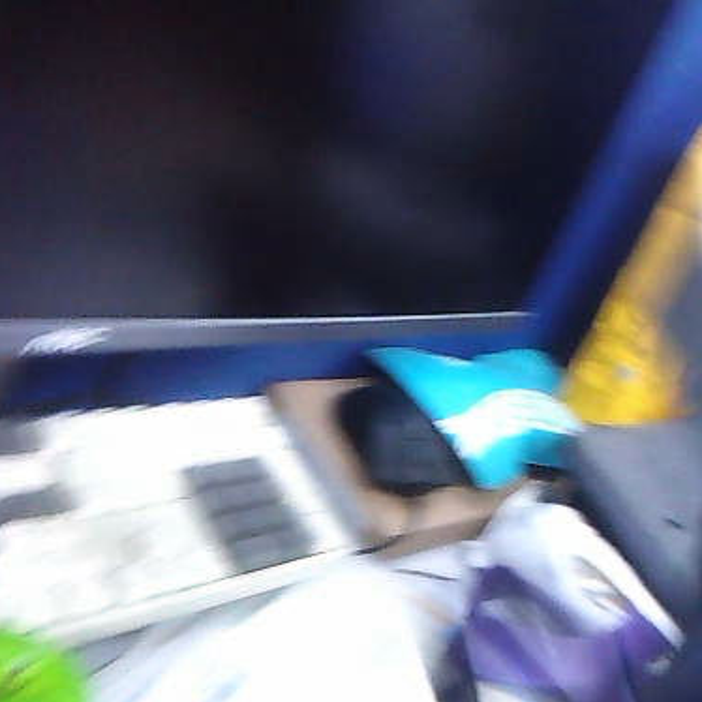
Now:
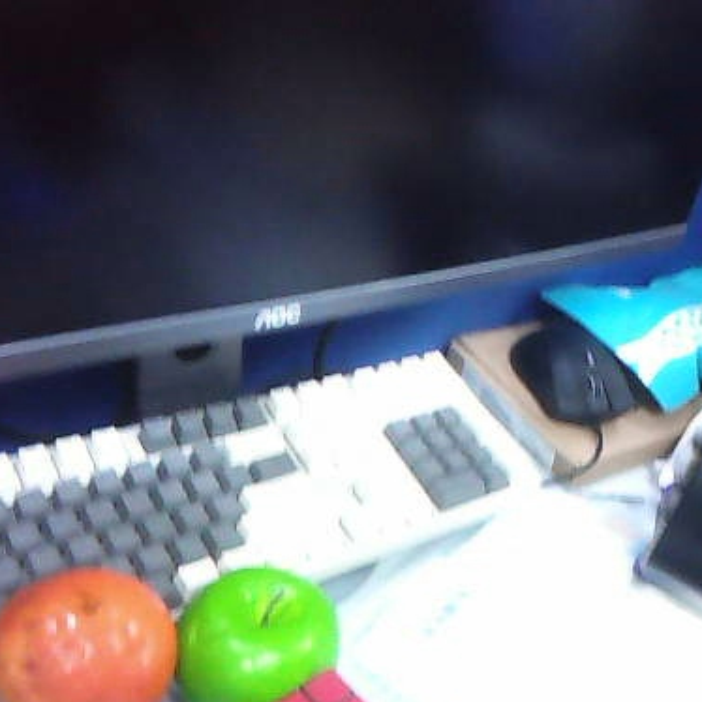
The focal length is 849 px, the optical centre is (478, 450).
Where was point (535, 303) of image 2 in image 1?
[357, 359]
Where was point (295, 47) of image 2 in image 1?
[124, 45]
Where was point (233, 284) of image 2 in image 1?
[10, 296]
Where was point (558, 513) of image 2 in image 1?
[366, 589]
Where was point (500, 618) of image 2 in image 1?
[281, 701]
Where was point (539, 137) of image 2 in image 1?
[386, 196]
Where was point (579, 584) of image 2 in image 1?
[372, 667]
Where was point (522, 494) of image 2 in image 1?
[328, 563]
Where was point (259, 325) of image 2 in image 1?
[37, 347]
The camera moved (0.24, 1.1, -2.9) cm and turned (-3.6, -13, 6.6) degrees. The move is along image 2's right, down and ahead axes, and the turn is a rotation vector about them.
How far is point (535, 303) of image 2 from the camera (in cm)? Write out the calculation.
Match in image 1: (357, 359)
Lens distortion: small
Without the rotation = (357, 359) rotated by (3.6, 13, -6.6) degrees = (537, 309)
Disparity in y = 309 - 303 = 6 px, too small to triangulate
Depth: about 73.0 cm
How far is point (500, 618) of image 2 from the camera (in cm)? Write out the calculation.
Match in image 1: (281, 701)
Lens distortion: small
Without the rotation = (281, 701) rotated by (3.6, 13, -6.6) degrees = (504, 648)
Disparity in y = 648 - 618 = 30 px
Pixels from centre = 648 - 450 = 198 px
Depth = (focal length * move down - pixels from centre * move ahead) / disparity = (849 * 1.1 - 198 * (-2.9)) / 30 = (933.9 - (-574.2)) / 30 = 1508.1 / 30 = 50.3 cm
